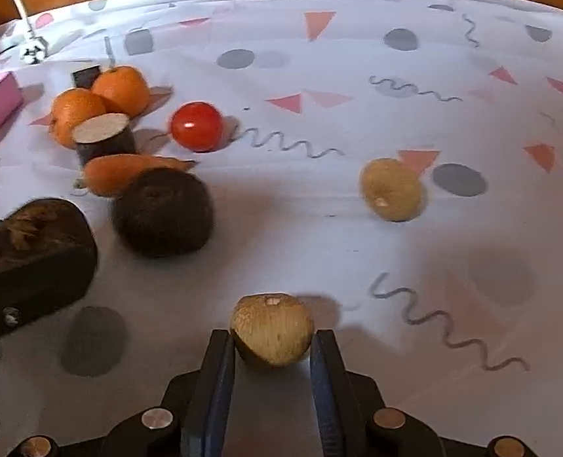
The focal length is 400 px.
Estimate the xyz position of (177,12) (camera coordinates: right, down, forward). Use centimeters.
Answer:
(-11.5, -24.3, 39.4)

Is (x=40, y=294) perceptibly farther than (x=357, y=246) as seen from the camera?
No

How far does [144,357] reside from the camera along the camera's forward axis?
0.132m

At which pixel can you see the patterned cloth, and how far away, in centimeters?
(508,143), 21.6 centimeters

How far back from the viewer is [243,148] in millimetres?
220

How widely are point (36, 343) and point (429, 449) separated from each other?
14.4 cm

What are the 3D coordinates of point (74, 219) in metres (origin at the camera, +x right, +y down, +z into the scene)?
(-0.071, -0.003, 0.126)

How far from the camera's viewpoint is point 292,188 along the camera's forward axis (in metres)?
0.195

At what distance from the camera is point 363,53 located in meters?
0.302

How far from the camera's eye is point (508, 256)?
0.157m

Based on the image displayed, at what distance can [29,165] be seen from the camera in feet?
0.721

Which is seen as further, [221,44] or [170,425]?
[221,44]

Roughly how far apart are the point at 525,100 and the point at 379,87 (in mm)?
117

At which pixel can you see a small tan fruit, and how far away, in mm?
[272,329], 118 mm

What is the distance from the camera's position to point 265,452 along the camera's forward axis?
0.107 meters

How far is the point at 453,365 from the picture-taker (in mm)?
125

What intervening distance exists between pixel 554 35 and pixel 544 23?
0.121 m

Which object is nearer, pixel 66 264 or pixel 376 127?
pixel 66 264

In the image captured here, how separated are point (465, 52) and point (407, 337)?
27.3 cm
